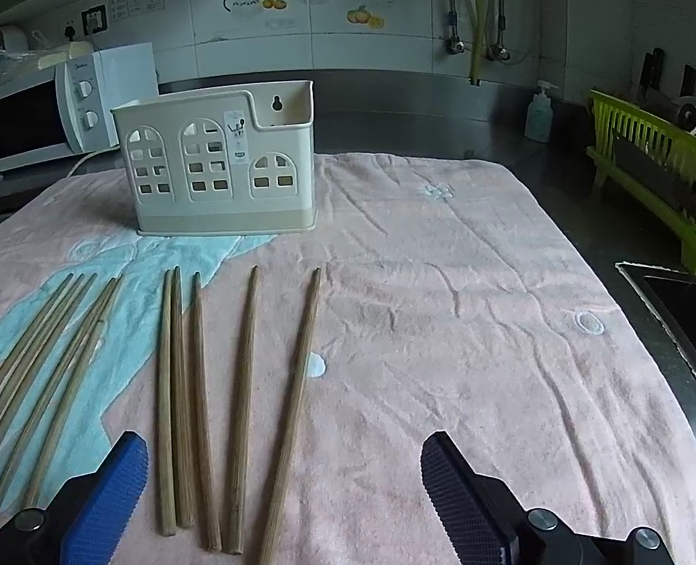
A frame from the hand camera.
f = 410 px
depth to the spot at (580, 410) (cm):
23
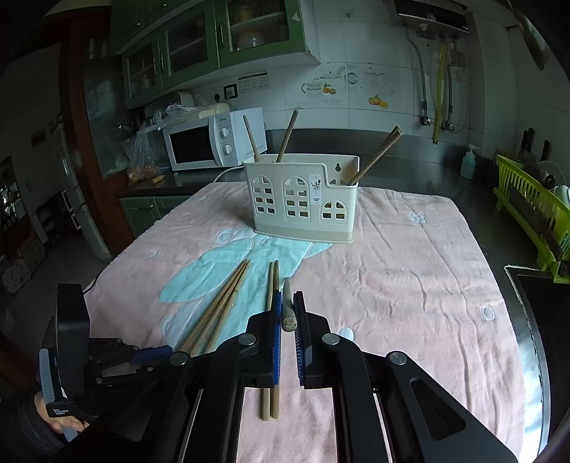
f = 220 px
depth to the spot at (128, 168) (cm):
100
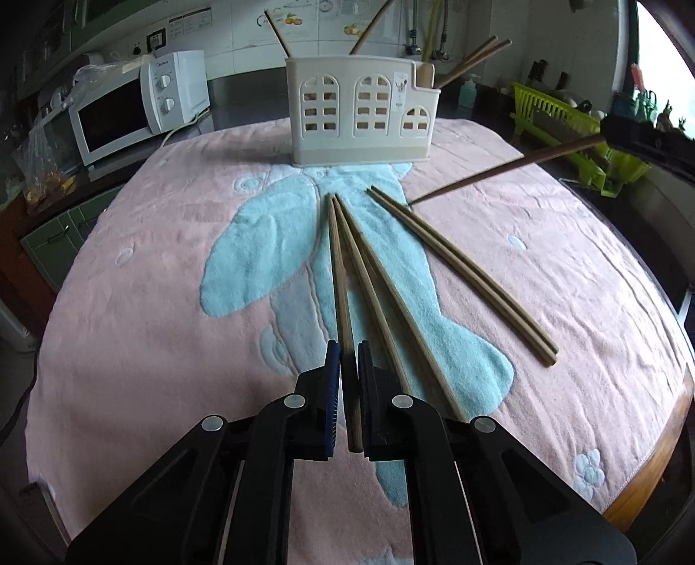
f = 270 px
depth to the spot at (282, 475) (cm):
5
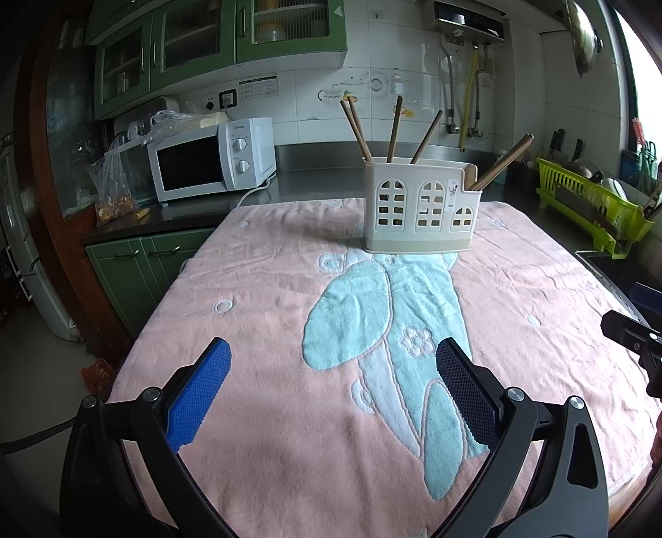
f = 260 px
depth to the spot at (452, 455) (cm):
14
